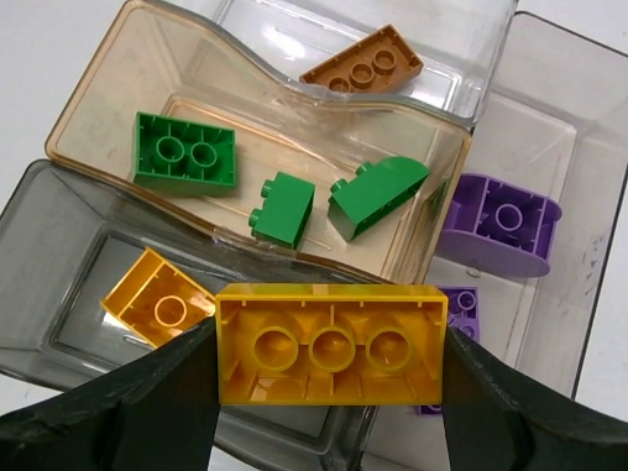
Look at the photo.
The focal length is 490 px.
Q1. Suppose wrapping paper unrolled sideways across the frame reached the yellow rectangular plastic brick at [297, 344] first and the yellow lego at [157, 302] second. Which edge, right or left, did it start at?
A1. right

Q2. After mirroring the image left-to-right, would the yellow rectangular plastic brick at [297, 344] sit to the right or left of the yellow lego at [157, 302]?
A2. left

Q3. In a depth map coloured red for near and blue for far, would the yellow rectangular plastic brick at [297, 344] be redder than the yellow lego at [157, 302]?
A3. yes

